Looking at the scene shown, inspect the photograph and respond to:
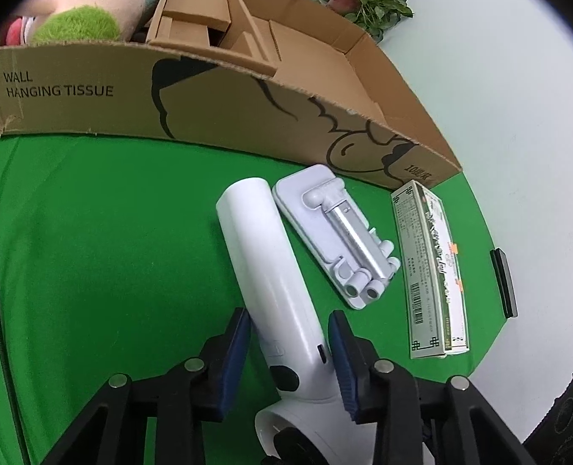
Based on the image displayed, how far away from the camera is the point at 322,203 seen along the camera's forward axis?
0.18m

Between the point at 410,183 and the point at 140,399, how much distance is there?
0.897ft

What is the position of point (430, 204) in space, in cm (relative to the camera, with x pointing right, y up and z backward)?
(14.8, 3.0, -23.7)

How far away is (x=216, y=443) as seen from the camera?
0.09m

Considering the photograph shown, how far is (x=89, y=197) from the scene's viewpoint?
0.11 m

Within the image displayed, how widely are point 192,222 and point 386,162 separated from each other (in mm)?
169

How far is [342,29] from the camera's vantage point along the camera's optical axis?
35.7 cm

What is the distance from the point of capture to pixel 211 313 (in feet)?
0.41

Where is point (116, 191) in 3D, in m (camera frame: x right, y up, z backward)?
(-0.095, 0.024, -0.122)

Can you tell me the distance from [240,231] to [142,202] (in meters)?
0.06

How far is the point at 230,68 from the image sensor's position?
0.11 m

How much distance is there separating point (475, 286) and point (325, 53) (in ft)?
1.47

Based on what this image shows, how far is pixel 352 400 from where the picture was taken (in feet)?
0.22

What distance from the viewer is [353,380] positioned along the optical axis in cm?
7.2

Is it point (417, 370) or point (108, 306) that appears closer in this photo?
point (108, 306)

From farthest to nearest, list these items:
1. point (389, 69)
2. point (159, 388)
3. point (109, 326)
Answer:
point (389, 69), point (109, 326), point (159, 388)

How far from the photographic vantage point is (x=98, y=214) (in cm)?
11.2

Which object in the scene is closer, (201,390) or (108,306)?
(201,390)

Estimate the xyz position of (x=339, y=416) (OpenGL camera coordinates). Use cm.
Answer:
(2.2, -7.6, -8.7)

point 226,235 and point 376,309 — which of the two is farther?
point 376,309

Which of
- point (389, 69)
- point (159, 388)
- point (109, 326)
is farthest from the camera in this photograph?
point (389, 69)

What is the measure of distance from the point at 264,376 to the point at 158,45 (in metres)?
0.18

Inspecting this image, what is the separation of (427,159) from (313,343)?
20.0cm
